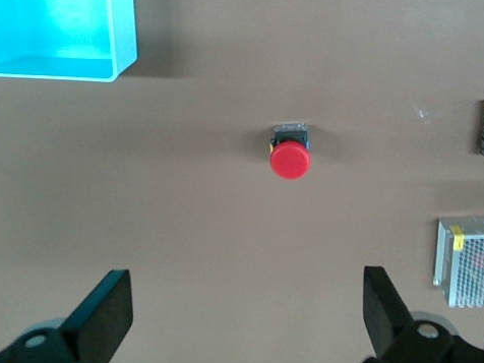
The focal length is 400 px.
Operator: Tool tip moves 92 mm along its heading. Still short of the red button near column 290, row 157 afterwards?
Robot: yes
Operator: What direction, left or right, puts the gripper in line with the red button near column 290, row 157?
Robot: right
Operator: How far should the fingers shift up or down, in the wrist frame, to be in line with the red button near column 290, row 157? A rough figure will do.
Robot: up by 16 mm
